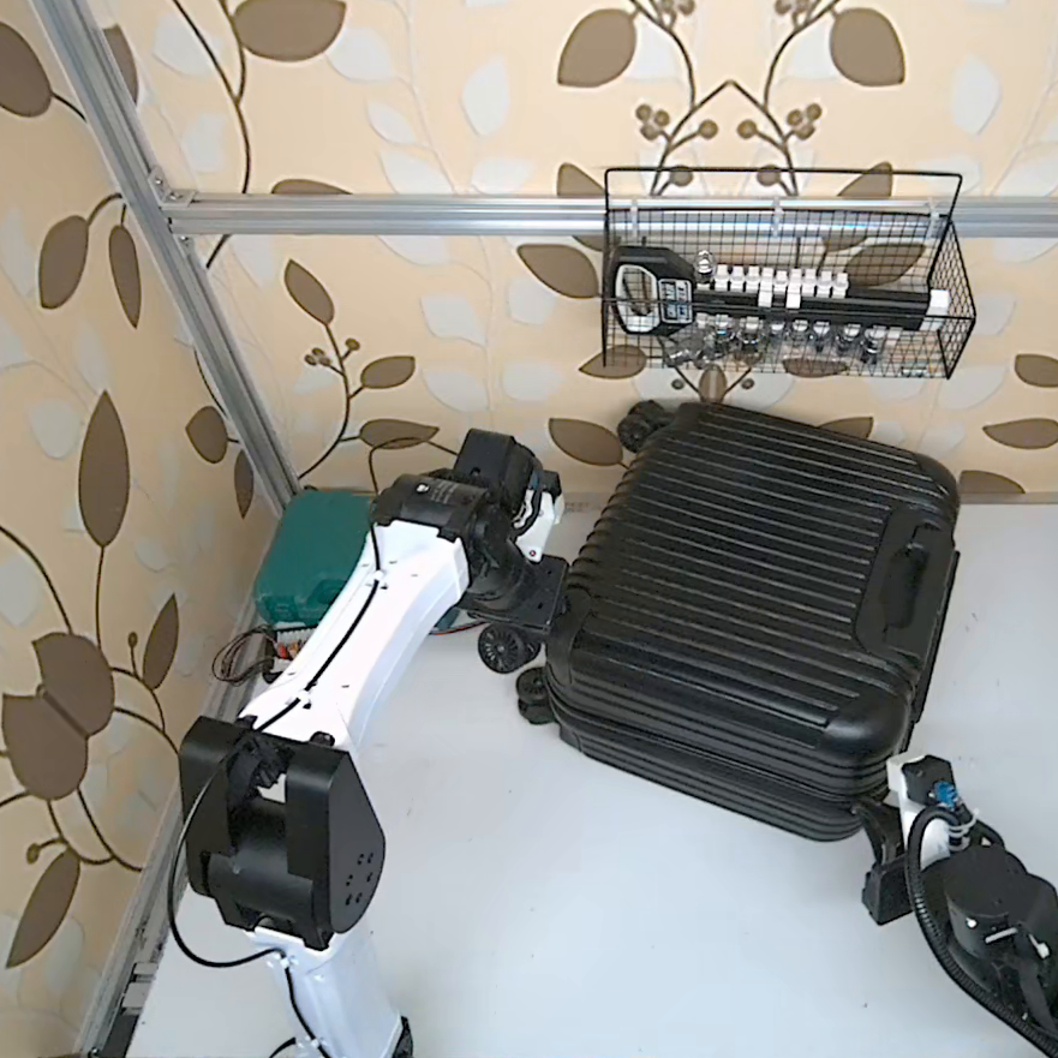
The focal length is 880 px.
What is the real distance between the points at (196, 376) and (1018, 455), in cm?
107.2
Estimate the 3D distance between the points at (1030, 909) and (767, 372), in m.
0.76
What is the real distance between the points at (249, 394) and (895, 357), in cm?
79.6
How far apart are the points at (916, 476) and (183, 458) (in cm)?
84.5
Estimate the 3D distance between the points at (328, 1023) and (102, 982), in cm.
45.9
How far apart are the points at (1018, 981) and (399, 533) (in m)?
0.53
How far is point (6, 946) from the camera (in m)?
0.76
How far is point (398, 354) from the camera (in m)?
1.10
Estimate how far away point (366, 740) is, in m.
0.52
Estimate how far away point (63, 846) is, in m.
0.82
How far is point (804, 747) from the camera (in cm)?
78.1
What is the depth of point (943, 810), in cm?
66.6
